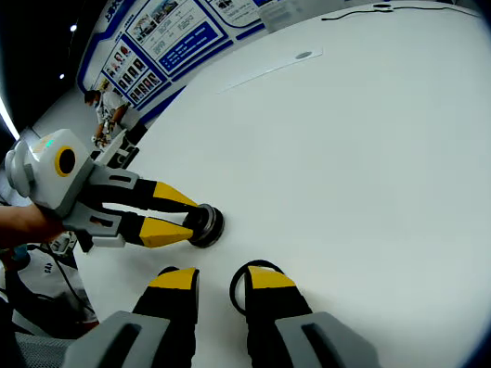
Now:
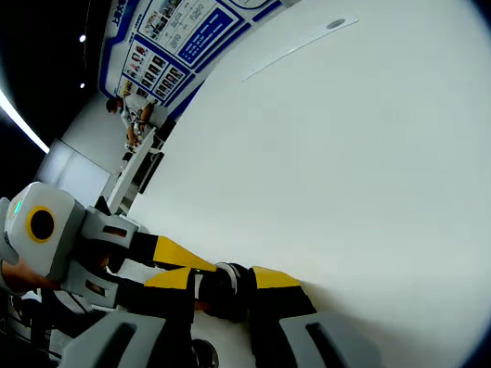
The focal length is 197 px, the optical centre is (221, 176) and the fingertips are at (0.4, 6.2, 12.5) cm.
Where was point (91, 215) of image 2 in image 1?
[98, 168]
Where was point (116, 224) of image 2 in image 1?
[121, 174]
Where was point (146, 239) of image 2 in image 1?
[147, 184]
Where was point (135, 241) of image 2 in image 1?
[138, 185]
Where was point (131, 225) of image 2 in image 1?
[134, 174]
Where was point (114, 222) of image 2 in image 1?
[119, 173]
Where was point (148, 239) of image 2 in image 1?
[148, 184]
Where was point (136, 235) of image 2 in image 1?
[139, 181]
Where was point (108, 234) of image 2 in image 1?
[113, 180]
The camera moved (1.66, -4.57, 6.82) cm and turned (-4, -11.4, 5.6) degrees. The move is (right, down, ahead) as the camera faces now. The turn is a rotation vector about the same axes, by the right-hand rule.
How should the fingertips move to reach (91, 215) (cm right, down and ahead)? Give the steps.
Match in image 1: (98, 168)
Lens distortion: large, but it mostly cancels out here
Without the rotation = (98, 168) rotated by (4, 11.4, -5.6) degrees = (146, 165)
Shift in x = 146 - 91 = 55 px
Pixels from centre = 146 - 221 = -75 px
Depth = (focal length · move right - pixels from centre · move ahead) / shift = (197 · 1.66 - (-75) · 6.82) / 55 = (327.02 - (-511.5)) / 55 = 838.52 / 55 = 15.2 cm
Right of the camera ≈ -12.1 cm
Down from the camera ≈ 3.7 cm
From the fingertips = (right, down, depth) - fingertips = (-12.1, 3.7, 15.2) - (0.4, 6.2, 12.5) = (-12.5, -2.5, 2.7) cm
Between the fingers? no
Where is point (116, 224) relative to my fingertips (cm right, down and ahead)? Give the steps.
Match in image 1: (121, 174)
Lens distortion: too large to triangulate
Depth by eye ≈ 14.2 cm
Right of the camera ≈ -8.7 cm
Down from the camera ≈ 4.0 cm
From the fingertips = (right, down, depth) - fingertips = (-8.7, 4.0, 14.2) - (0.4, 6.2, 12.5) = (-9.1, -2.2, 1.7) cm
Between the fingers? no
